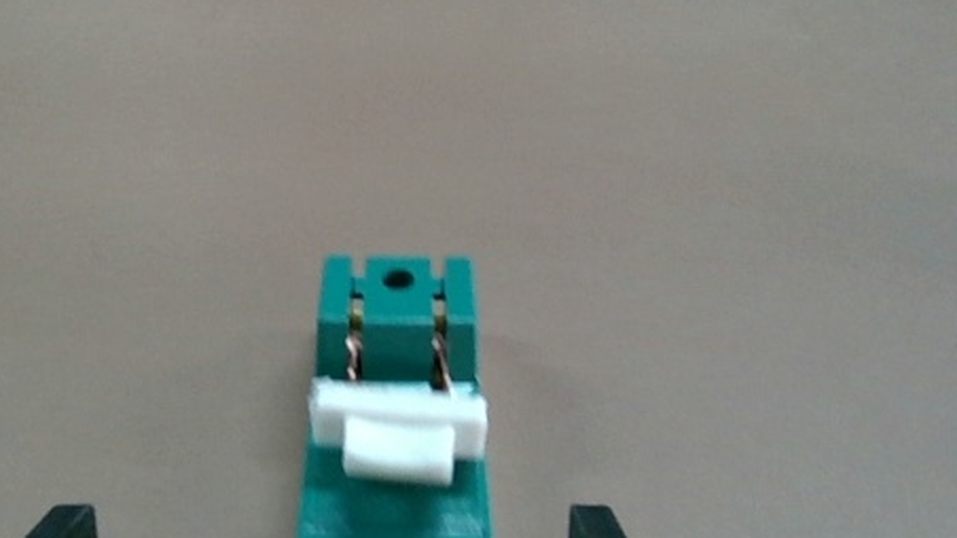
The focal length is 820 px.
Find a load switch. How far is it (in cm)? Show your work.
Pixel: (396, 526)
Edges: (301, 487), (490, 487)
Size in pixels = 490 − 301 = 189 px
Physical size ≈ 4.3 cm
Depth = focal length × physical size / size in pixels = 820 × 4.3 / 189 = 18.7 cm
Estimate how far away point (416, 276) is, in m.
0.219
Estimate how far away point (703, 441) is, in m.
0.237
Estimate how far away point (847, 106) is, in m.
0.400
